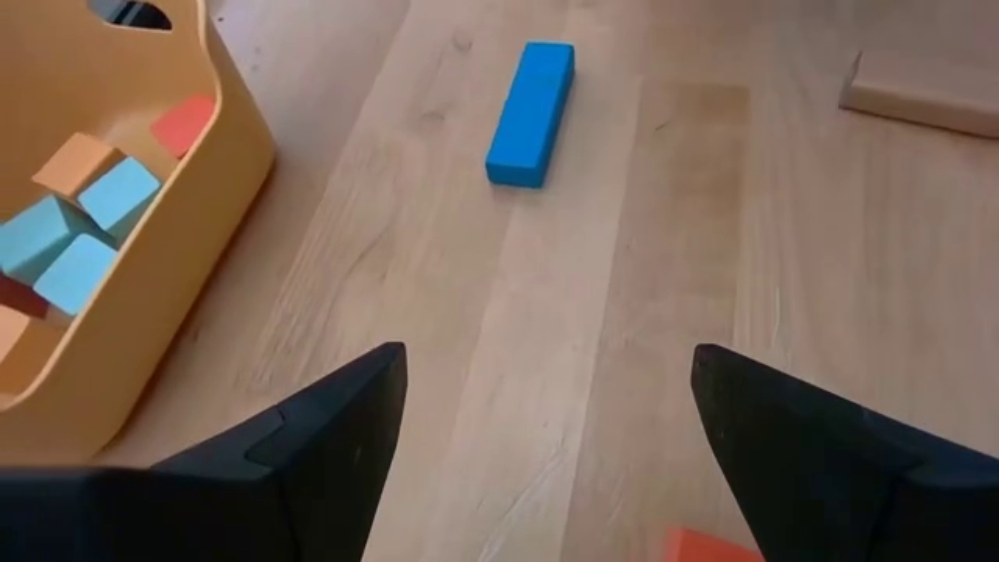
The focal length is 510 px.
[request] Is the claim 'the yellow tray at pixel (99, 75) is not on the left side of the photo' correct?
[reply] no
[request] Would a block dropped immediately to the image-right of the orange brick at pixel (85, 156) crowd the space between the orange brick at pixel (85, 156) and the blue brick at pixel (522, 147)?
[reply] yes
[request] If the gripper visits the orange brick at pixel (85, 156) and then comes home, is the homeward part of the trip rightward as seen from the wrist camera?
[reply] yes
